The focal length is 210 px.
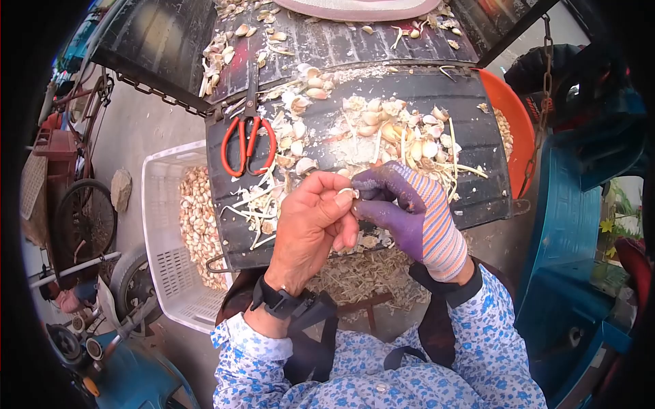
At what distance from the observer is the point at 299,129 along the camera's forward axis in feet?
0.980

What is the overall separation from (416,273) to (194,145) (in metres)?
0.536

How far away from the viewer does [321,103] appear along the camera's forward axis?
0.300m

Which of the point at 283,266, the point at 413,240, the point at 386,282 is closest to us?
the point at 413,240

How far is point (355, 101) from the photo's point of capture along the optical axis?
28.9 centimetres

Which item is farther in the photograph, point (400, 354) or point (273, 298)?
point (400, 354)

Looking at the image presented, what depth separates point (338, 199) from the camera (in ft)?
0.695

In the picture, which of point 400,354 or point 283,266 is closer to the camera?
point 283,266

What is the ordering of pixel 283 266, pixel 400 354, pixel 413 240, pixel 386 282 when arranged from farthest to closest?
pixel 386 282 → pixel 400 354 → pixel 283 266 → pixel 413 240

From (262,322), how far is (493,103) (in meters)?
1.021

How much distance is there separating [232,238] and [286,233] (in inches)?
7.09

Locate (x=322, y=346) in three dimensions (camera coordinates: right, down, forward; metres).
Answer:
(-0.037, 0.293, 0.374)

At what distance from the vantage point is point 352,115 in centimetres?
29.9

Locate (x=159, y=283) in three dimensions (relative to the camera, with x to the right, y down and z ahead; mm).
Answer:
(-591, 245, 463)

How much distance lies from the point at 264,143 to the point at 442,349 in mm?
477

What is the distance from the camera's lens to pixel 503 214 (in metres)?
0.302

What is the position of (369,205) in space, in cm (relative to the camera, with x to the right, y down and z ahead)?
(3.0, -0.3, 20.9)

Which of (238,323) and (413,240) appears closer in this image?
(413,240)

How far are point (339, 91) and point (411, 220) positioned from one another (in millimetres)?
236

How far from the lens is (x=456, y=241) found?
184 mm

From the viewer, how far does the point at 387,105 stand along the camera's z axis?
27.5 cm

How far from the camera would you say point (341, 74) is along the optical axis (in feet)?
0.958

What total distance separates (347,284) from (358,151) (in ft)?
1.726
